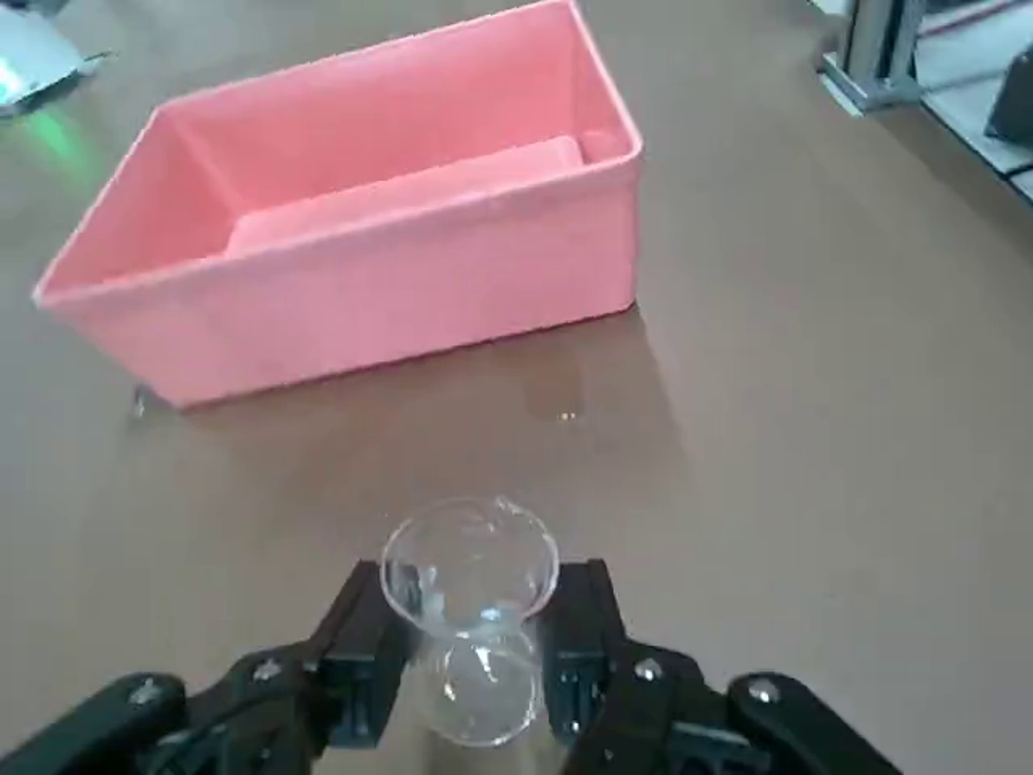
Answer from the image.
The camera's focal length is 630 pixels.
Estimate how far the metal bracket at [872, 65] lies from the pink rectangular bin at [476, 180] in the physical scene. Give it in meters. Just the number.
0.309

